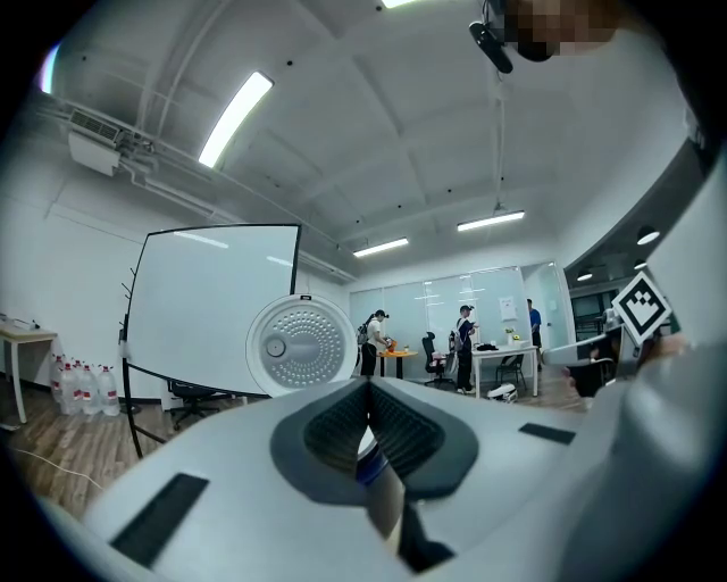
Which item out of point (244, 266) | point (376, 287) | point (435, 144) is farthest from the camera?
point (376, 287)

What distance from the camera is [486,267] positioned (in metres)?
3.325

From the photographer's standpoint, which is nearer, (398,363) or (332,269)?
(398,363)

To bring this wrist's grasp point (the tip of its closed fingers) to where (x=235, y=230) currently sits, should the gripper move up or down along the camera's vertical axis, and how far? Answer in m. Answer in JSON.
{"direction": "up", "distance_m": 0.406}

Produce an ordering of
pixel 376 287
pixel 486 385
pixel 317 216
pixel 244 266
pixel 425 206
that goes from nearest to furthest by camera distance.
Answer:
pixel 244 266 → pixel 486 385 → pixel 425 206 → pixel 317 216 → pixel 376 287

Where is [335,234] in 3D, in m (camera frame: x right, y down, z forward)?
(-0.722, -1.544, 4.362)

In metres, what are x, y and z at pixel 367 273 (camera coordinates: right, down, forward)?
(0.129, -0.568, 4.911)

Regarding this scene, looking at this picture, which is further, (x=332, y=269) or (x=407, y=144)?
(x=332, y=269)

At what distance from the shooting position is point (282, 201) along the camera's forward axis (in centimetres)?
313.3

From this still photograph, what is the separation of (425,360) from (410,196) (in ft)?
11.646

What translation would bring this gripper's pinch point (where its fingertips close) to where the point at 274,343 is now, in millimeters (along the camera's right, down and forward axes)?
(-213, 65, 253)

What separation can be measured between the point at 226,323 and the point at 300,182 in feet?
9.989

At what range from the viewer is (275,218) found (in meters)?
3.168

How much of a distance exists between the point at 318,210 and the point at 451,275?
3.363m

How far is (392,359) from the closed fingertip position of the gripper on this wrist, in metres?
4.203

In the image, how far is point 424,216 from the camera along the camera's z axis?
10.898ft

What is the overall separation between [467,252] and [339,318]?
417.9 cm

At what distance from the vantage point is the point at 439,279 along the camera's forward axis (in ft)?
12.629

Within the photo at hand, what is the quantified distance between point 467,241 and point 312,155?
3.725m

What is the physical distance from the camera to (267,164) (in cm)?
224.6

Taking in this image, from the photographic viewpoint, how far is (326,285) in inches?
179.71

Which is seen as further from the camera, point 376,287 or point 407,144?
point 376,287

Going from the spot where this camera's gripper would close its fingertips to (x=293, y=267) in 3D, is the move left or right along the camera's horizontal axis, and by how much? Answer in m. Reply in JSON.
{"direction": "left", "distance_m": 0.356}

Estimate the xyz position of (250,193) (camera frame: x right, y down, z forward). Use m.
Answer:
(-2.001, -1.769, 2.476)

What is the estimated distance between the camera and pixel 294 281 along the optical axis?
81.1cm

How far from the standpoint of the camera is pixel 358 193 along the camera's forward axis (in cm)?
312.7

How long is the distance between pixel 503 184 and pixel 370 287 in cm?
392.1
